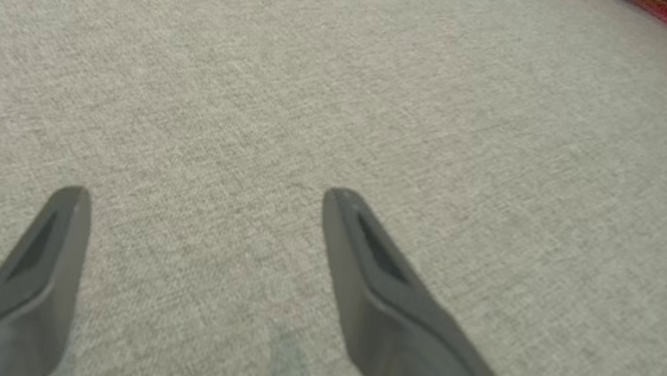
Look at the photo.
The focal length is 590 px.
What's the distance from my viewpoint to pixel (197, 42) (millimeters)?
198
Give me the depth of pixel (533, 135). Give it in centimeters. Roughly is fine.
22
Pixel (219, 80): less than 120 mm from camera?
nope
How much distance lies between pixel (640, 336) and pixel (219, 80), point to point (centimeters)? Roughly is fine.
14
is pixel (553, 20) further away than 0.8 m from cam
nope
